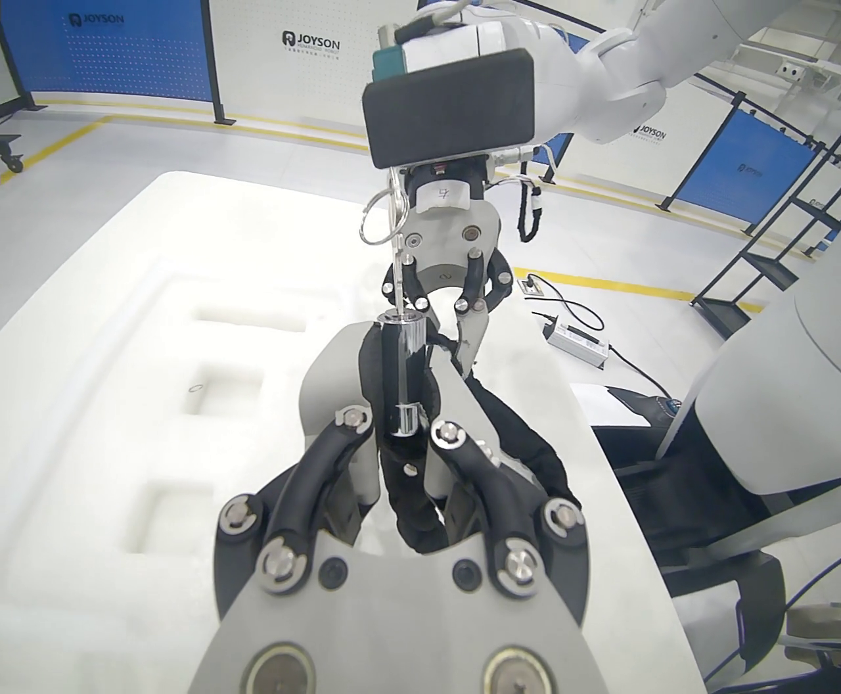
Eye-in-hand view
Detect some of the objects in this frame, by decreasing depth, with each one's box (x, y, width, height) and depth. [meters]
white partition panel: [560, 83, 171, 114]; 2.937 m
white partition panel: [210, 0, 207, 127]; 2.214 m
black metal shelf: [691, 137, 150, 203]; 1.886 m
white power adapter: [544, 321, 65, 48]; 1.333 m
white foam tray: [0, 266, 353, 428]; 0.226 m

